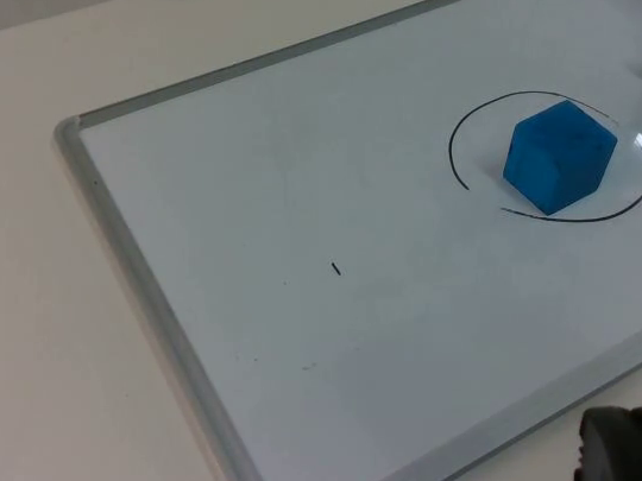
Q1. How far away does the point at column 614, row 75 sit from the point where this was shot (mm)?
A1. About 613 millimetres

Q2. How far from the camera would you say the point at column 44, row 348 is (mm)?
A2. About 447 millimetres

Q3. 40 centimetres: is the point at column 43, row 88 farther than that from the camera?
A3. Yep

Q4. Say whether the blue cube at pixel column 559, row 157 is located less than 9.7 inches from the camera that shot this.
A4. Nope

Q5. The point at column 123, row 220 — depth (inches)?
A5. About 20 inches

